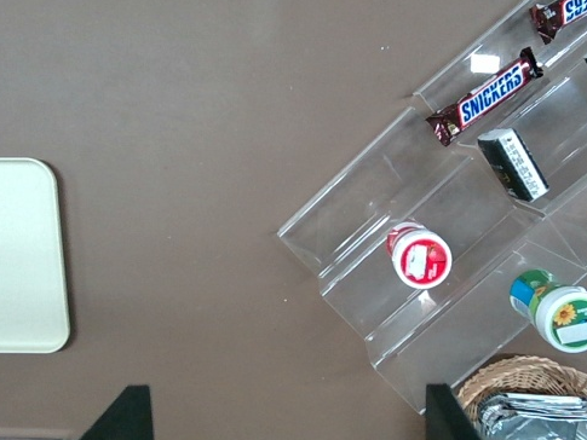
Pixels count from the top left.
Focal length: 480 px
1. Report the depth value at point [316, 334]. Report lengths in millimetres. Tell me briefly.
The z-distance from the camera to point [316, 334] is 625 mm.
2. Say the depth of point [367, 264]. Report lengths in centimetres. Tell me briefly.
Point [367, 264] lies at roughly 57.8 cm from the camera.
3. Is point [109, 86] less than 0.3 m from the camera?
No
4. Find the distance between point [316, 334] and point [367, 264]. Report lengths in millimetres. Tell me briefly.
The segment joining point [316, 334] and point [367, 264] has a length of 122 mm.
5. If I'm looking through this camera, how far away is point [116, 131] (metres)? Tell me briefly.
The distance between the lens and point [116, 131] is 0.603 m.
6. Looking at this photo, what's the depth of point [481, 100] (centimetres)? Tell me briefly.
The distance from the camera to point [481, 100] is 49.7 cm.
